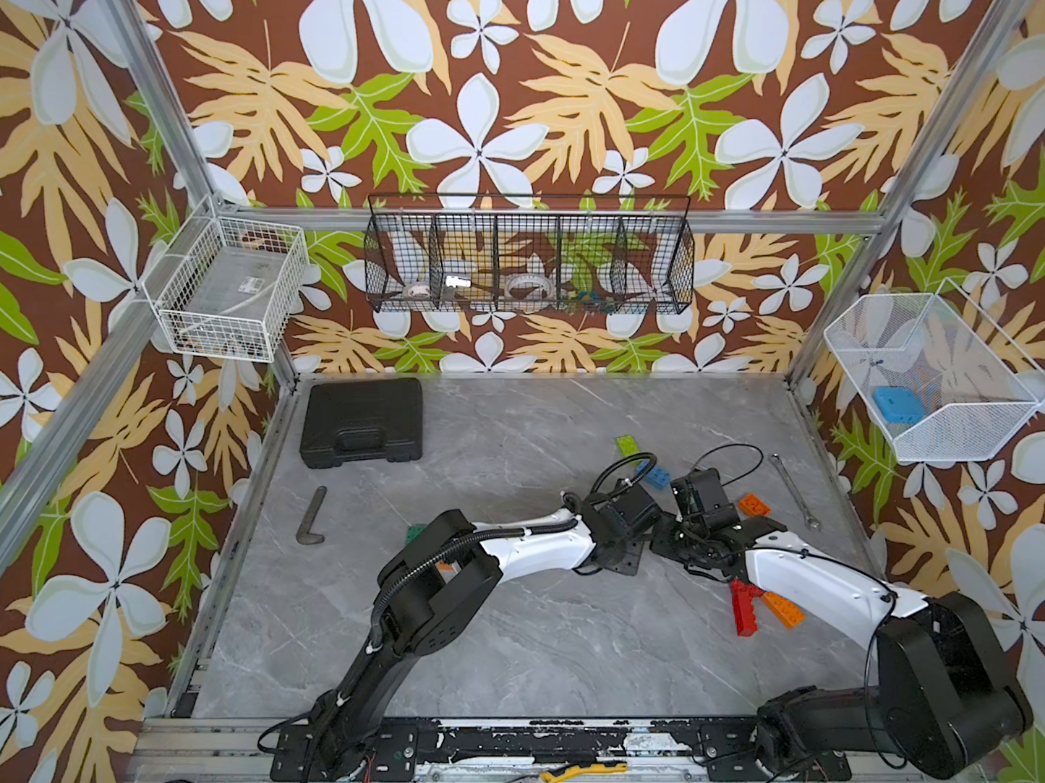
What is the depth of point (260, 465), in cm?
113.5
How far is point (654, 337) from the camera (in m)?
1.197
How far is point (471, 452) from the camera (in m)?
1.098
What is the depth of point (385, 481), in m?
1.054
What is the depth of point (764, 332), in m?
1.177
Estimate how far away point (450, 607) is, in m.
0.516
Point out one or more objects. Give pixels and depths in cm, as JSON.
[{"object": "silver combination wrench", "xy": [774, 455], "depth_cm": 108.6}, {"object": "grey allen key", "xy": [304, 535], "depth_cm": 96.9}, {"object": "black plastic tool case", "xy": [338, 426], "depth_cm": 105.9}]
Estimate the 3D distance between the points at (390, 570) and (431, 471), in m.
0.515
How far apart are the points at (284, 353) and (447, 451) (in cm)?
44.8
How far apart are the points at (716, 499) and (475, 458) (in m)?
0.513
